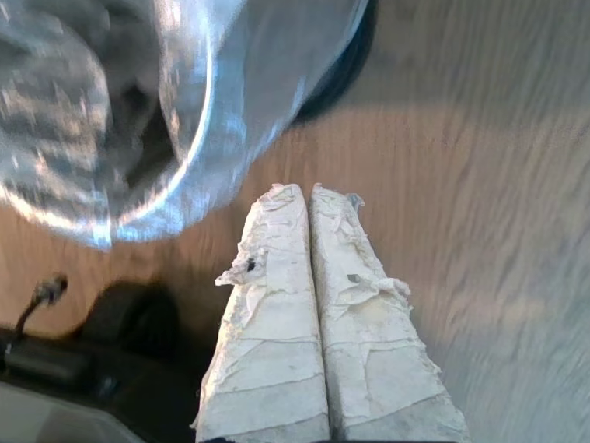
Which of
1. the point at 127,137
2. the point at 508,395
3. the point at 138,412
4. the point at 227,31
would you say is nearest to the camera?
the point at 227,31

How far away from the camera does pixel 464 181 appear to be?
0.521 m

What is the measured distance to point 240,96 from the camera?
9.75 inches

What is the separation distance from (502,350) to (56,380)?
0.480 m

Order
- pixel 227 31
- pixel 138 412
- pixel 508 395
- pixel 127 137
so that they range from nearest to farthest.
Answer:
pixel 227 31
pixel 127 137
pixel 138 412
pixel 508 395

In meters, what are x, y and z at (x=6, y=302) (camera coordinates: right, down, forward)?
(-0.494, 0.138, 0.821)

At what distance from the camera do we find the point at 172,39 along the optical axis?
0.222 metres

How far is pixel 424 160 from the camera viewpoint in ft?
1.721

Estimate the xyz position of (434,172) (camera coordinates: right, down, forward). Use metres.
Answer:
(0.141, -0.050, 0.526)

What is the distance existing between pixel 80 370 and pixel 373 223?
1.126ft

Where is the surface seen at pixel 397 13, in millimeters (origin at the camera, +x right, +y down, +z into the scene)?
(96, -196, 485)

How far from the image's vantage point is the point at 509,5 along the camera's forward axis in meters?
0.456

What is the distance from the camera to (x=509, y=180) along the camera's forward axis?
1.664 ft

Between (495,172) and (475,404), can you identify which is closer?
(495,172)

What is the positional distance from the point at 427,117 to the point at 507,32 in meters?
0.099

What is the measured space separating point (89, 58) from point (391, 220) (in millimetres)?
382

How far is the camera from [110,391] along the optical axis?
0.472 m

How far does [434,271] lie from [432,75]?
0.208 m

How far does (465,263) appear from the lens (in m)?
0.552

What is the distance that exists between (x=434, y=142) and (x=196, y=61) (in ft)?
1.130

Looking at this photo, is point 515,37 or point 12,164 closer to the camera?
point 12,164

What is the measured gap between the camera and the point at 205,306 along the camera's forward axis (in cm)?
68.6

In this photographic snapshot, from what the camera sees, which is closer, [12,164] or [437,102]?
[12,164]
